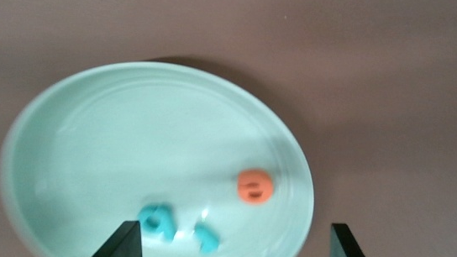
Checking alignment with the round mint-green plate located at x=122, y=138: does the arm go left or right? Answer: left
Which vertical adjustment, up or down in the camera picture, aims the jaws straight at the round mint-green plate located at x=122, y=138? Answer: up
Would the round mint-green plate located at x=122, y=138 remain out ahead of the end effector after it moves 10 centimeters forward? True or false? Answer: false
